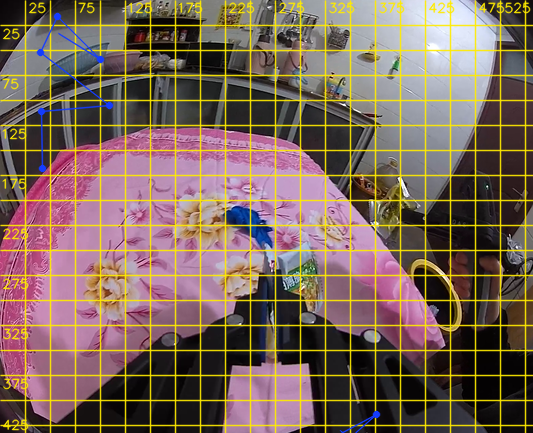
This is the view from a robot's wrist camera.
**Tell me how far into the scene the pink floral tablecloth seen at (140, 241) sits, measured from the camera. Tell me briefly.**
About 285 millimetres.

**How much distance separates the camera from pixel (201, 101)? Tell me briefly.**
Estimated at 1405 millimetres.

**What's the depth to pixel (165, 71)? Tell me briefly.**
Roughly 1269 millimetres from the viewpoint.

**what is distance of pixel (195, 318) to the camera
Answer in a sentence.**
I'd estimate 225 millimetres.

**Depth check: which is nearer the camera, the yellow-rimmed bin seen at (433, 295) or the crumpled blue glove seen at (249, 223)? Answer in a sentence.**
The closer one is the crumpled blue glove.

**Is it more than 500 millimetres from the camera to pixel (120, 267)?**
no

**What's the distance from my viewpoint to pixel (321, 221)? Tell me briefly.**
Approximately 455 millimetres.

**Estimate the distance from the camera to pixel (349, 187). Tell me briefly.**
About 1573 millimetres from the camera.

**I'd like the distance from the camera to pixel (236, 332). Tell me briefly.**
Around 65 millimetres.

